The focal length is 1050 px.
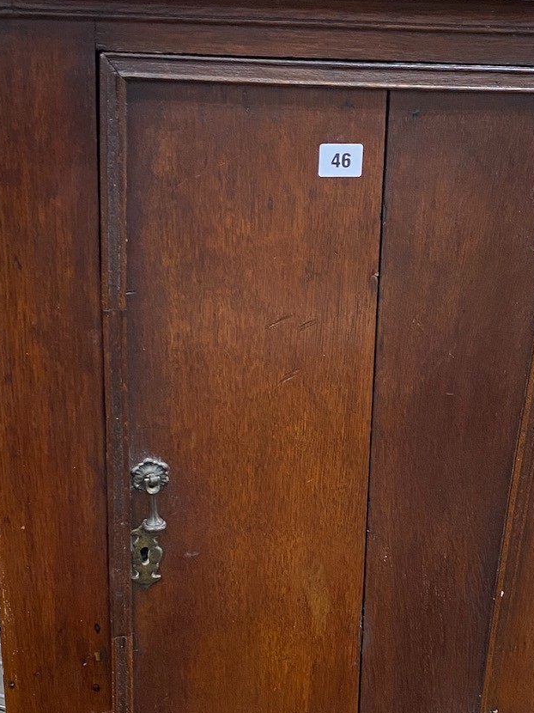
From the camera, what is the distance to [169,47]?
2.50 feet

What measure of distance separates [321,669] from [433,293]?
0.37 m

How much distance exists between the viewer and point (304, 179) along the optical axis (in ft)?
2.67

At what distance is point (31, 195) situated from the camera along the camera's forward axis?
0.78 m

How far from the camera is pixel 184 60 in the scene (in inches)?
30.1

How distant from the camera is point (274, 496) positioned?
904 millimetres

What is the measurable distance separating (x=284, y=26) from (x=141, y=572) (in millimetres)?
449

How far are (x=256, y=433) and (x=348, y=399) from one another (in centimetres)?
8

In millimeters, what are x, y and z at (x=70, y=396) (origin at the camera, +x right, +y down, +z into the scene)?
(-152, 32, 829)

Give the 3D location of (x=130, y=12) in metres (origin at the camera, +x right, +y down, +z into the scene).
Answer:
(-0.09, -0.23, 0.75)

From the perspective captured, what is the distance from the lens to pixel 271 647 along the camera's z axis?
3.13ft

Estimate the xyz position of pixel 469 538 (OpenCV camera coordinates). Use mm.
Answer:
(189, 169, 962)

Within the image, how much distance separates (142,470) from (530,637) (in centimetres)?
43

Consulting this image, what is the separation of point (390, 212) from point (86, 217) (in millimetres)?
234

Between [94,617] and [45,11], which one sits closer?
[45,11]

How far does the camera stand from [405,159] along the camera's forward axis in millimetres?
828

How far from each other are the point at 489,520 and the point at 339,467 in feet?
0.53

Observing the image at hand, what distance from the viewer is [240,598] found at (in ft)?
3.05

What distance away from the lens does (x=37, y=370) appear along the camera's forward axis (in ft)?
2.69

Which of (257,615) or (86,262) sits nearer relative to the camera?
(86,262)

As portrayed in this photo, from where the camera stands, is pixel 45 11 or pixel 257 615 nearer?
pixel 45 11
